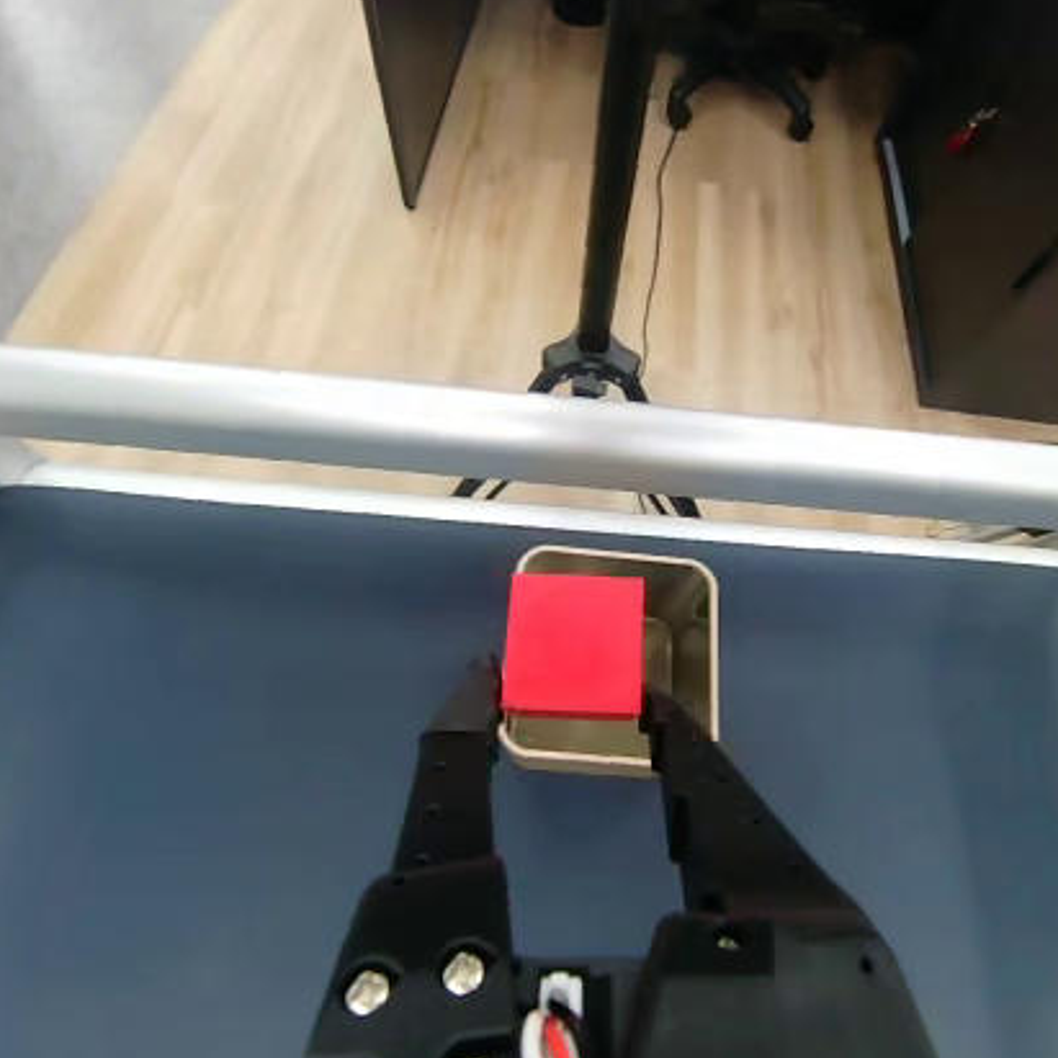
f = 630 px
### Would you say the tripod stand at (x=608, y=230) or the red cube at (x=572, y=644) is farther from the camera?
the tripod stand

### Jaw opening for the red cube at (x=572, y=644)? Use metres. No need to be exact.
0.03 metres

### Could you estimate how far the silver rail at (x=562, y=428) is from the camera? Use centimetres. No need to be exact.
24 centimetres

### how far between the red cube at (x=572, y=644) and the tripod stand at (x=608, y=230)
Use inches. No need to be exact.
15 inches

